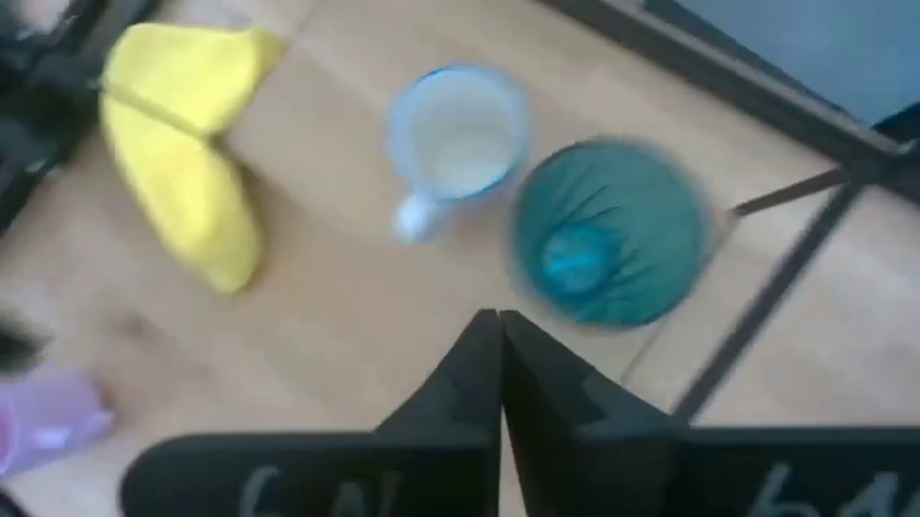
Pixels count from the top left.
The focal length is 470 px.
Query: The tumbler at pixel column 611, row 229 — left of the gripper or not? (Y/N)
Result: N
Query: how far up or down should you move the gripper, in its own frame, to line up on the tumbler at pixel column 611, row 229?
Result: 53 mm down
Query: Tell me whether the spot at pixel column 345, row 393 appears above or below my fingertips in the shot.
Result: below
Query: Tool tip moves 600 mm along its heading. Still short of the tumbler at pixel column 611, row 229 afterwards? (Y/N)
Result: N
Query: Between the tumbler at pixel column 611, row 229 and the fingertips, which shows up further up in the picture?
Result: the tumbler at pixel column 611, row 229
